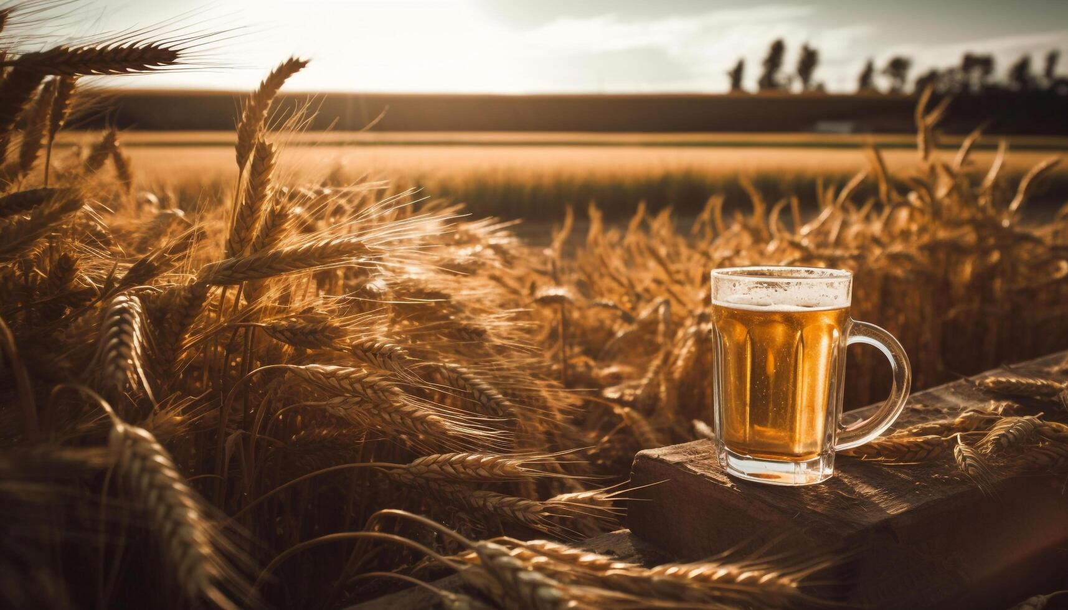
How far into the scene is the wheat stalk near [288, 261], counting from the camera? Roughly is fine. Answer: 474 mm.
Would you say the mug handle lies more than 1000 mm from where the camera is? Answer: No.
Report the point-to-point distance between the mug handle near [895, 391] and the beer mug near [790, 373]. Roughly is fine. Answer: 77 mm.
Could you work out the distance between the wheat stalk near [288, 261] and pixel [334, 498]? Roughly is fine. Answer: 227 mm.
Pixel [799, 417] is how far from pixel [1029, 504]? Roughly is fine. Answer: 198 mm.
